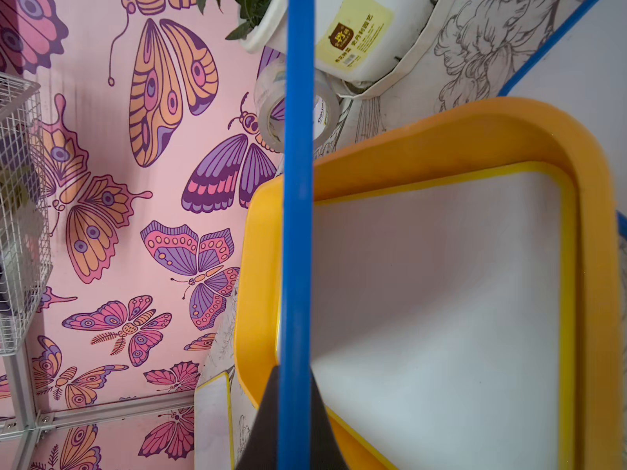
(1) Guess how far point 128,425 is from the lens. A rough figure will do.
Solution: Roughly 71 cm from the viewpoint.
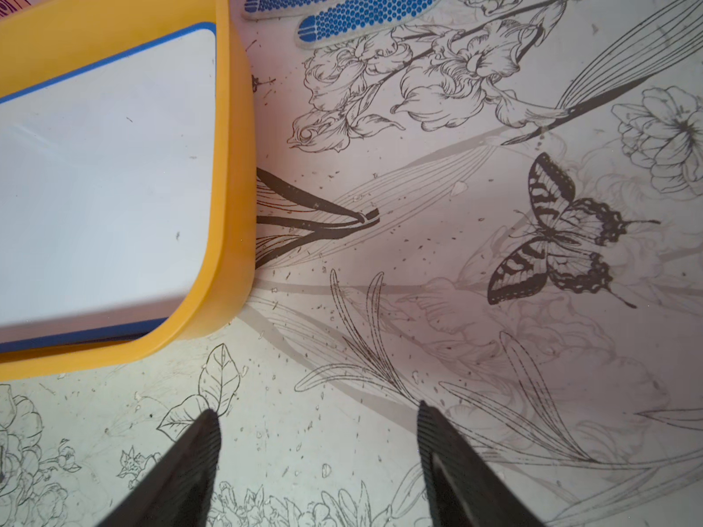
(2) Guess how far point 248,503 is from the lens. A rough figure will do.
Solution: Roughly 17 cm from the viewpoint.
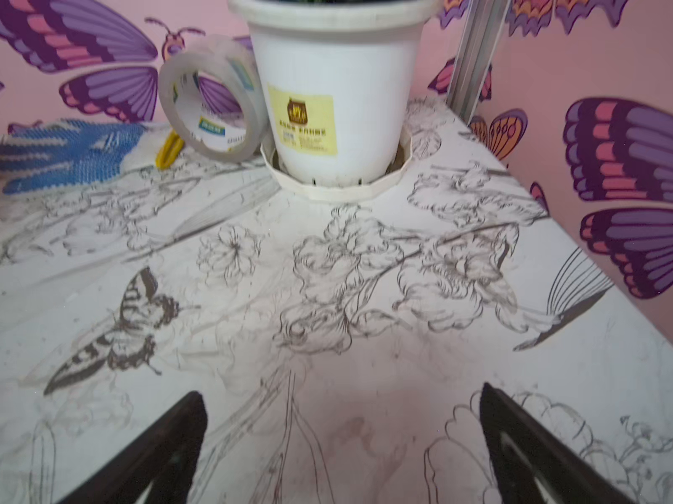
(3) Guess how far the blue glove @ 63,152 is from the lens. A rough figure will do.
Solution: Roughly 33 cm from the viewpoint.
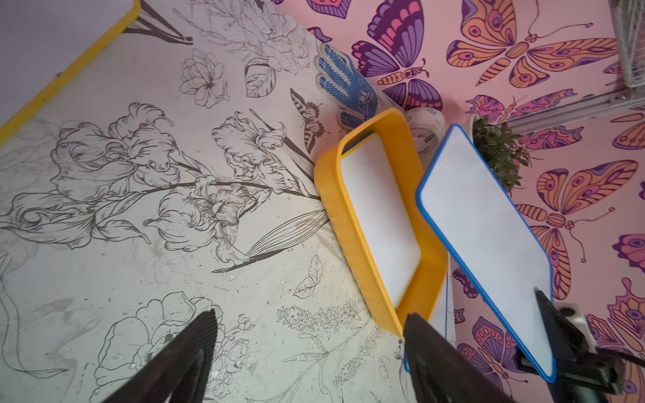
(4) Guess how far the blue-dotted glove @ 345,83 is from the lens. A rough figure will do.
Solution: Roughly 43 cm from the viewpoint.
